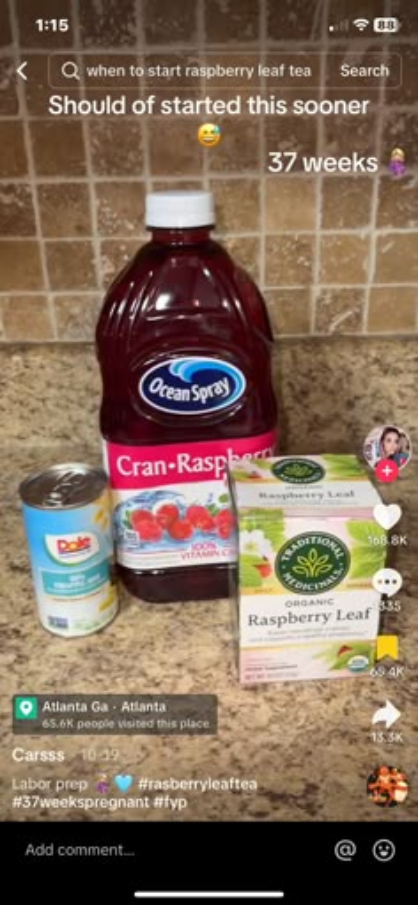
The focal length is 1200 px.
The juice bottle @ (181, 401) — how long is it?

Probably 24.8 centimeters.

The bottle cap @ (179, 209) — how long is it?

Probably 3.9 centimeters.

The canned food @ (71, 548) — how long is it?

Probably 10.1 centimeters.

Let's figure out how wide the canned food @ (71, 548) is.

4.8 centimeters wide.

Give me the direct distance from the juice bottle @ (181, 401) to the canned food @ (71, 548).

~10.9 centimeters

Can you estimate how wide the juice bottle @ (181, 401) actually is?

Close to 10.3 centimeters.

what depth is the canned food @ (71, 548) at

Close to 70.2 centimeters.

